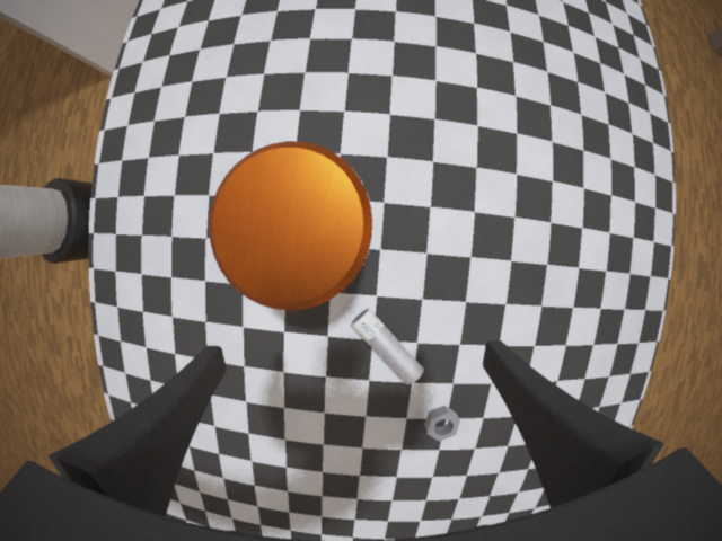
The distance from the camera to the nut at 446,428 is 9.8 inches.
The distance from the camera to the battery at 387,346 is 9.0 inches.
The distance from the camera to the can at 290,225 is 5.1 inches.
The distance from the camera to the spot at pixel 336,87 is 8.9 inches.
